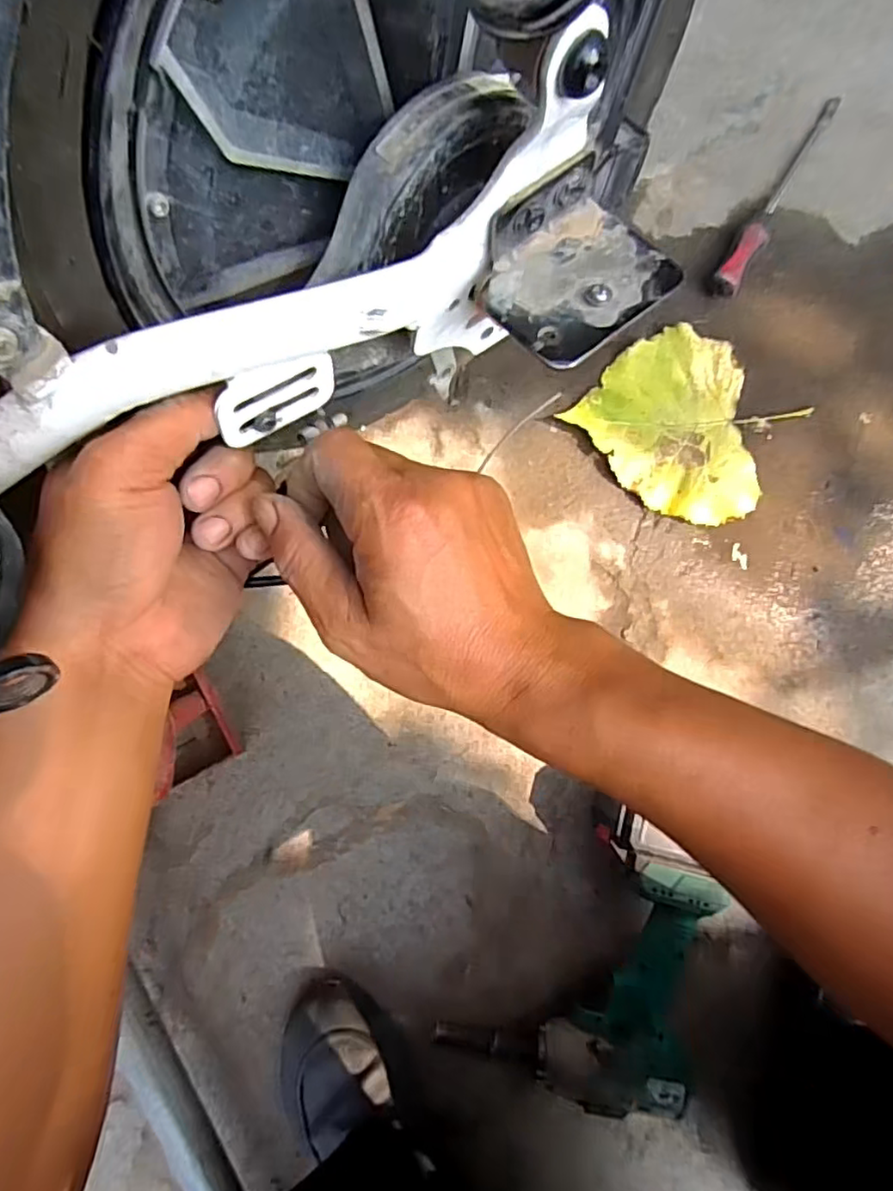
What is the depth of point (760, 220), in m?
0.643
